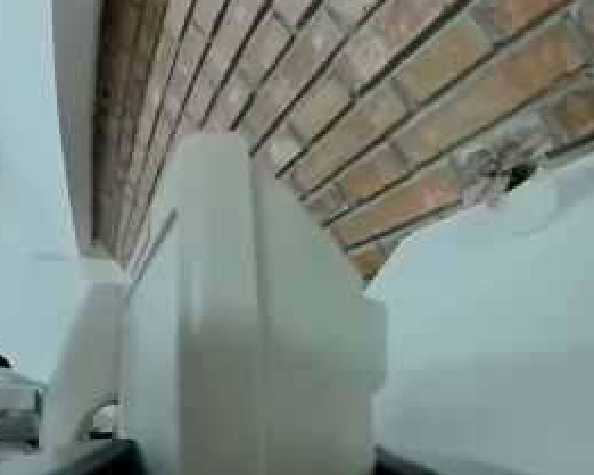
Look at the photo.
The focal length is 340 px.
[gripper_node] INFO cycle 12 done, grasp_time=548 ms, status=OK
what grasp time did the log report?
548 ms

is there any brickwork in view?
yes, there is

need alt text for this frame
A pale, smooth plastic-looking object seen up close in front of a tilted brick wall.

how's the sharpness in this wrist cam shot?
soft and a bit blurry

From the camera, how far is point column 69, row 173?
about 957 mm

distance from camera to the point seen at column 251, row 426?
about 55 mm

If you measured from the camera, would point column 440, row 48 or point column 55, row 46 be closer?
point column 440, row 48

